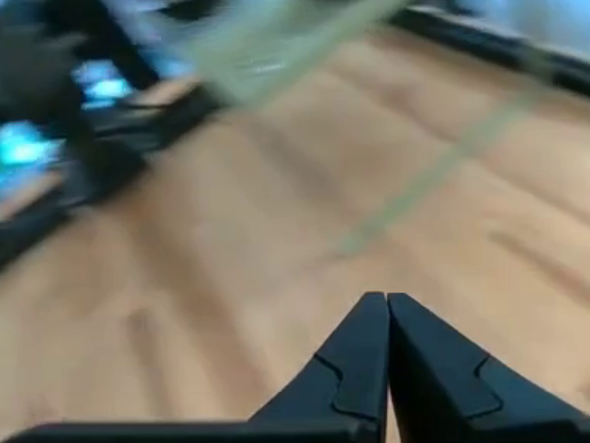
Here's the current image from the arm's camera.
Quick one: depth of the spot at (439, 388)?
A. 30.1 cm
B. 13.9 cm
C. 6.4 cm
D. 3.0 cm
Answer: C.
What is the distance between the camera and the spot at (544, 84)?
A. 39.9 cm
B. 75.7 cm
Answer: A.
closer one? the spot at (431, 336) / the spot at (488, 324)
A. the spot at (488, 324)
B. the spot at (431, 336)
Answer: B.
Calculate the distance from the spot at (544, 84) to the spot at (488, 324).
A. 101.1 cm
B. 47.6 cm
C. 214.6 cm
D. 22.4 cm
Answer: D.
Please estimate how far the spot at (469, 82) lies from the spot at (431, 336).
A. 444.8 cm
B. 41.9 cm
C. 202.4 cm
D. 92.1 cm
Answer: B.
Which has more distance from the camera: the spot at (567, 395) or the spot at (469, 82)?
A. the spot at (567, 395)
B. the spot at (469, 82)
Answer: B.
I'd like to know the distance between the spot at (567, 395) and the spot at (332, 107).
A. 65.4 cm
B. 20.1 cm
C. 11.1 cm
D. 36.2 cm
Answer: D.
